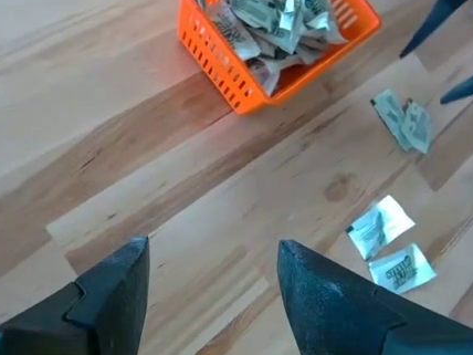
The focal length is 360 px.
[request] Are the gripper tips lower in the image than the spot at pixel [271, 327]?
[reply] No.
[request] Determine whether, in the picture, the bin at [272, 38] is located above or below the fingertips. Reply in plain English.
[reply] In the picture, the bin at [272, 38] is above the fingertips.
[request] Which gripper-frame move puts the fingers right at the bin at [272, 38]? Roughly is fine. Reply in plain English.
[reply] That's 57 mm to the right, 77 mm up and 211 mm forward.
